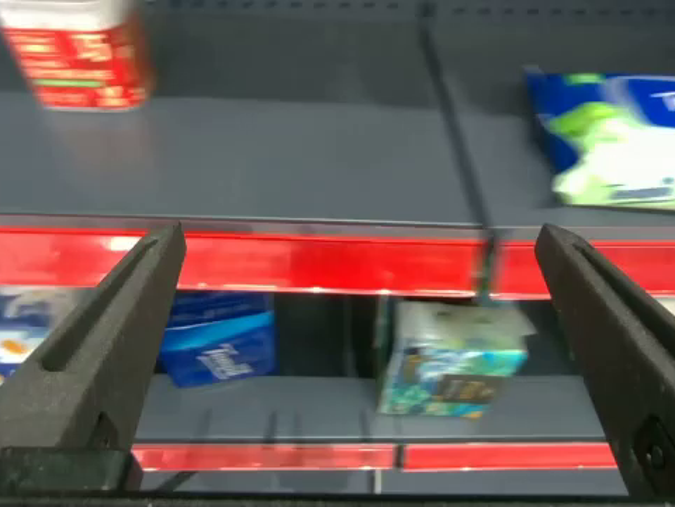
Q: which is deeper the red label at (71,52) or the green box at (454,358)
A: The green box
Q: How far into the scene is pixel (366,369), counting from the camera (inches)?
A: 25.0 in
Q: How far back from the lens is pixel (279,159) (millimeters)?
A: 306 mm
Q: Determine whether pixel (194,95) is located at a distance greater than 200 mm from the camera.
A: Yes
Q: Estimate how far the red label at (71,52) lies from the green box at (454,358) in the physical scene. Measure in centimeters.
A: 41.3 cm
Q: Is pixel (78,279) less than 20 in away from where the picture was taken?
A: Yes
